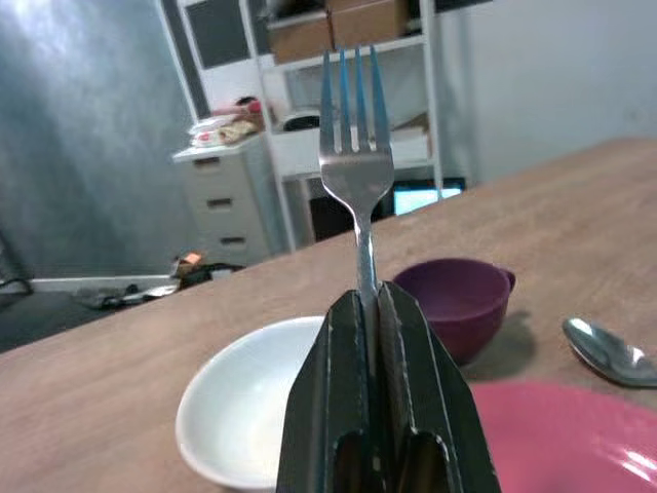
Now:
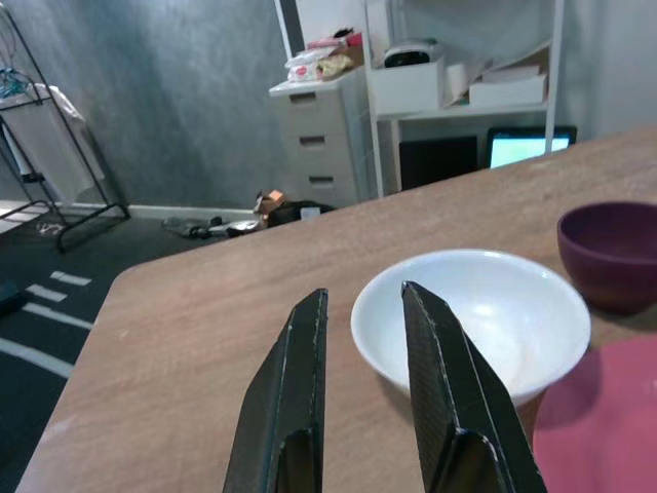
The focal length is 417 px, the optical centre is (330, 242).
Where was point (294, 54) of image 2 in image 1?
[199, 121]
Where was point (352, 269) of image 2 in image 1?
[223, 340]
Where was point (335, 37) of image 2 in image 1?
[238, 104]
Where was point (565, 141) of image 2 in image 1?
[456, 190]
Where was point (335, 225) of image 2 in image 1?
[215, 293]
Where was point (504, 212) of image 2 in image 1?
hidden
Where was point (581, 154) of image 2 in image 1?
[444, 209]
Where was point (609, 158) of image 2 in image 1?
[466, 212]
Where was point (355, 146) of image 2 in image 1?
[263, 206]
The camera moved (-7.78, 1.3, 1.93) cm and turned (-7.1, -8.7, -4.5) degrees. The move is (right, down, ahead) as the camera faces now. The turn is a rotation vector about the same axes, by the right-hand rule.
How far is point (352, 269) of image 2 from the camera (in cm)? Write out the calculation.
Match in image 1: (223, 340)
Lens distortion: small
Without the rotation = (223, 340) rotated by (7.1, 8.7, 4.5) degrees = (285, 279)
Disparity in x = 285 − 352 = -67 px
Pixels from centre = 285 − 330 = -45 px
Depth = (focal length × move right − pixels from centre × move ahead) / disparity = (417 × (-7.78) − (-45) × 1.93) / (-67) = (-3244.26 − (-86.85)) / (-67) = -3157.41 / (-67) = 47.1 cm
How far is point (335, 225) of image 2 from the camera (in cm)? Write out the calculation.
Match in image 1: (215, 293)
Lens distortion: small
Without the rotation = (215, 293) rotated by (7.1, 8.7, 4.5) degrees = (280, 234)
Disparity in x = 280 − 335 = -55 px
Pixels from centre = 280 − 330 = -50 px
Depth = (focal length × move right − pixels from centre × move ahead) / disparity = (417 × (-7.78) − (-50) × 1.93) / (-55) = (-3244.26 − (-96.5)) / (-55) = -3147.76 / (-55) = 57.2 cm
